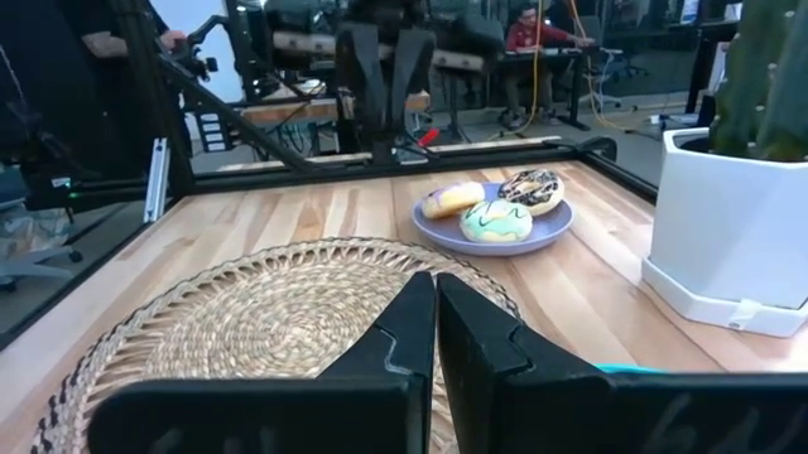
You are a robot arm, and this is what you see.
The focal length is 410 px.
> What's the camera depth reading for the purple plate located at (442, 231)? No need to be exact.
0.50 m.
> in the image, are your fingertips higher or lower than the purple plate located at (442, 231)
Lower.
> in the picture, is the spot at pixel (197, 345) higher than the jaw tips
No.
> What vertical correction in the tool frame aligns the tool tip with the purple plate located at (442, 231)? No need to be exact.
0.12 m down.
